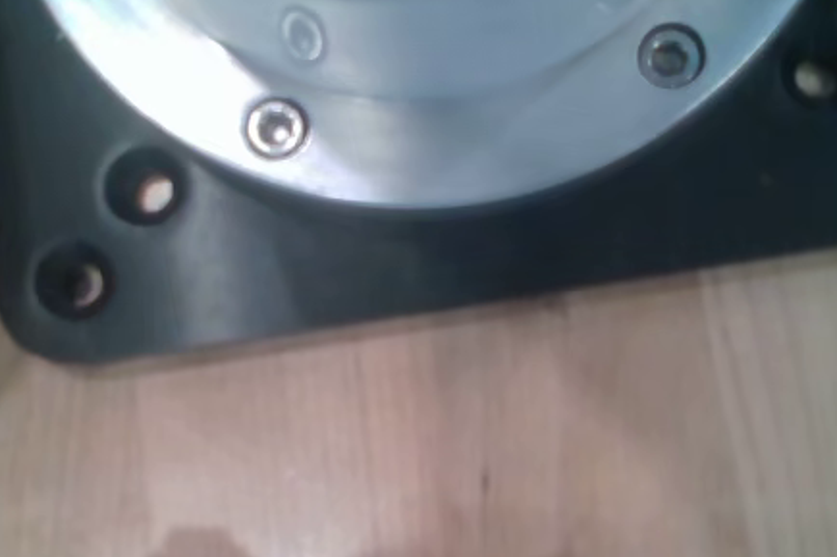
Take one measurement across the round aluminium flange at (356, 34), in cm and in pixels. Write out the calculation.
Actual size ≈ 9.3 cm
Edges: (66, 34), (772, 34)
Size in pixels = 772 − 66 = 706 px
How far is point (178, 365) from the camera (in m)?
0.175
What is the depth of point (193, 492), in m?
0.174
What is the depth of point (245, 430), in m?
0.174
